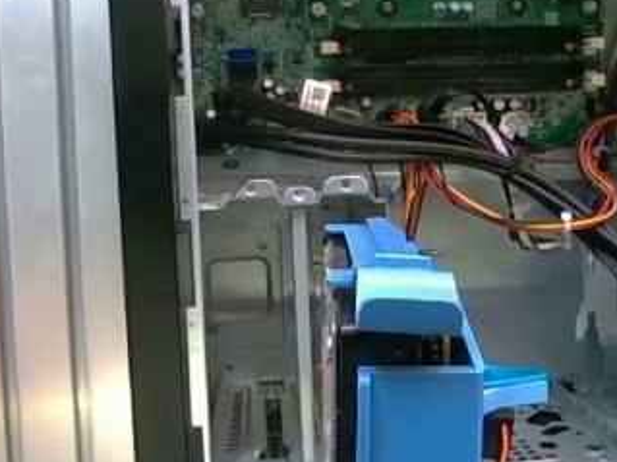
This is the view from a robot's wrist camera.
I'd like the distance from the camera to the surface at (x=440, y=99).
17 inches
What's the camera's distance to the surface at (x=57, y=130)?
17 inches
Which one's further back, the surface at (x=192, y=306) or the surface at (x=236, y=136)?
the surface at (x=236, y=136)
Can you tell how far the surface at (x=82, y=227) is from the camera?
17 inches
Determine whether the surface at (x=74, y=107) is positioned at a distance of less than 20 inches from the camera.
yes
